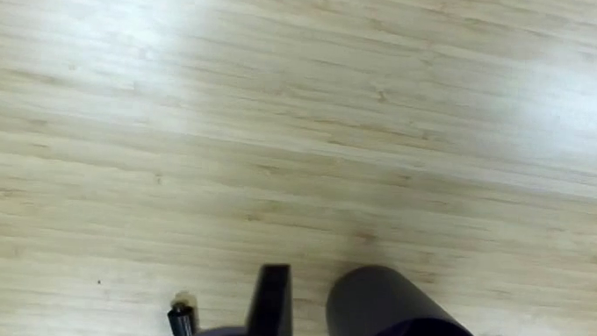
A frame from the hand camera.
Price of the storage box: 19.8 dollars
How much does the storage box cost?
19.8 dollars
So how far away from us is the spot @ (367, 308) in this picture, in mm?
Somewhere near 392 mm.
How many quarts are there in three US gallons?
There are 12 quarts in three US gallons.
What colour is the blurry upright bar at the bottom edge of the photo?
Black or very dark
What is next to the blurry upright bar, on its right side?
A dark cylindrical object is next to it on the right.
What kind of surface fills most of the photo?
It is a light-coloured surface with a wood grain.
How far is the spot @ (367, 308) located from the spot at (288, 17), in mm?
198 mm
